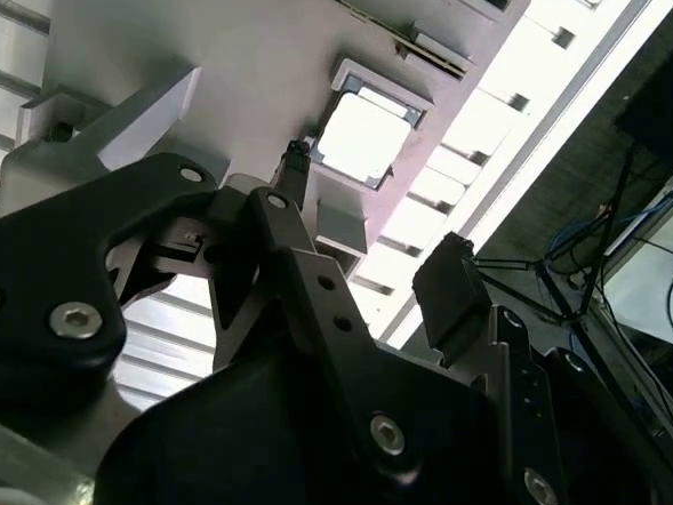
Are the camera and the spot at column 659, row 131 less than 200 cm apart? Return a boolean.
True
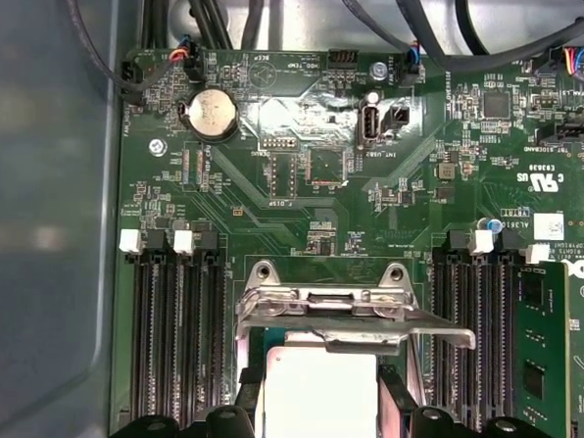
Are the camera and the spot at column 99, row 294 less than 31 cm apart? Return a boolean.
True
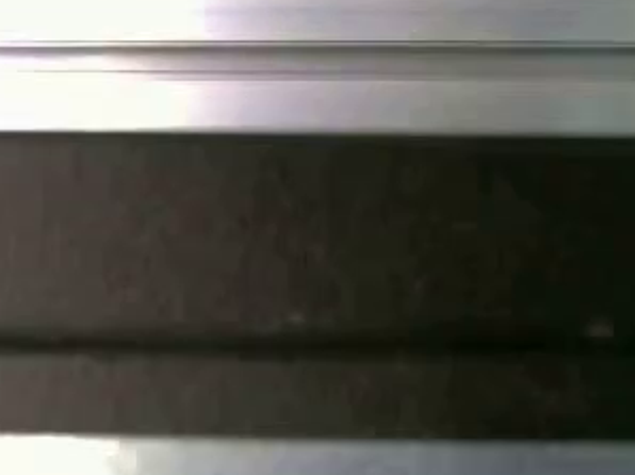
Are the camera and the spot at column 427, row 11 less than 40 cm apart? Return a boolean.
True
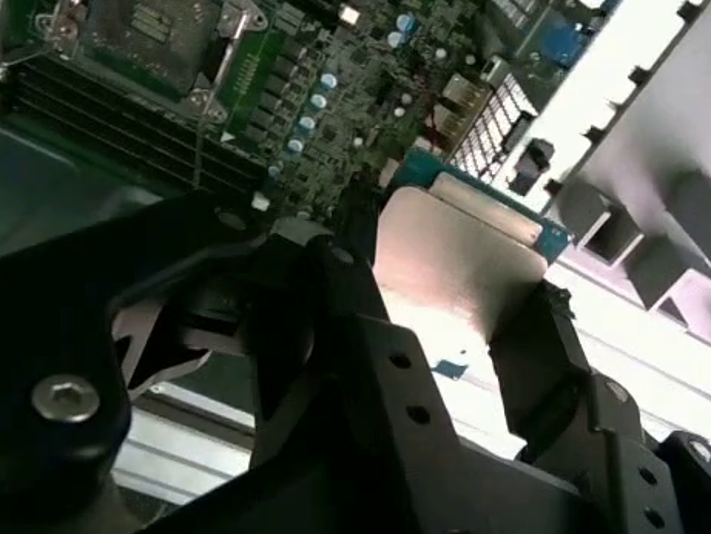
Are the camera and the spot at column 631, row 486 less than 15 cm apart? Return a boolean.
True
